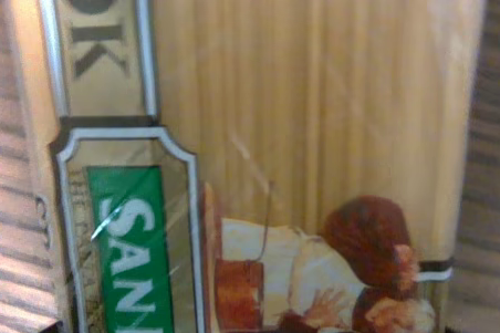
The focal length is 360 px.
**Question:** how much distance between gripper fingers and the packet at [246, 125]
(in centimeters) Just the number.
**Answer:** 6.0

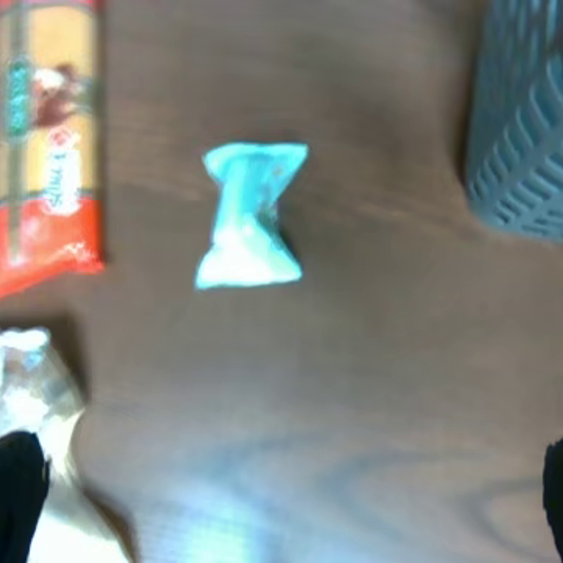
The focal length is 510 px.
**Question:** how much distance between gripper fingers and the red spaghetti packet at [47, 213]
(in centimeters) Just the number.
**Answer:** 37.6

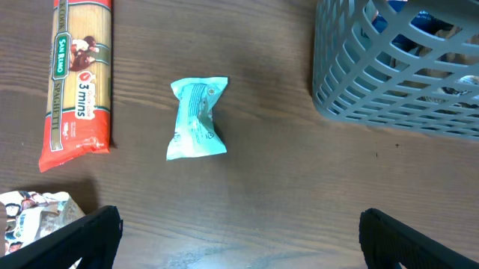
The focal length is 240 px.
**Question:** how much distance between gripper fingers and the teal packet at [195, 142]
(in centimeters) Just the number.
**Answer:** 23.3

